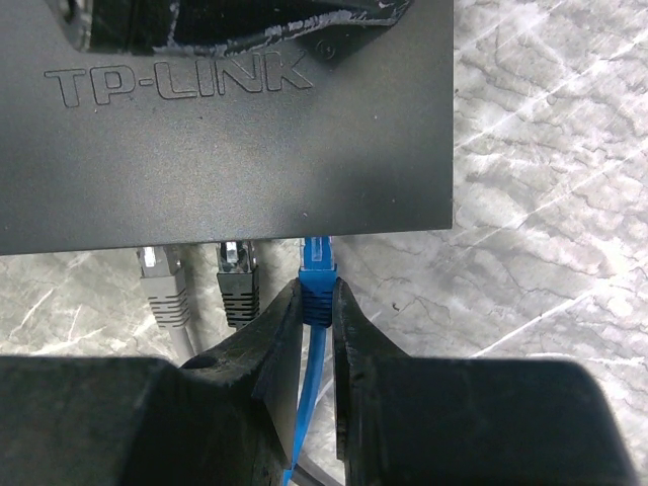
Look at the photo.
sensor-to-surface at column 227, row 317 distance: 146mm.
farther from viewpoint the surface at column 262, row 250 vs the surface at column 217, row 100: The surface at column 262, row 250.
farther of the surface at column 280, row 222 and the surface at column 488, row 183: The surface at column 488, row 183.
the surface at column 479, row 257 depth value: 152mm.
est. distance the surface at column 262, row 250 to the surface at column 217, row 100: 59mm.
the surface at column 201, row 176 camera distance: 120mm.
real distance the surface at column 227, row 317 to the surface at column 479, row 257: 97mm.
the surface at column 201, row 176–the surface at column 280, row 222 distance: 27mm.
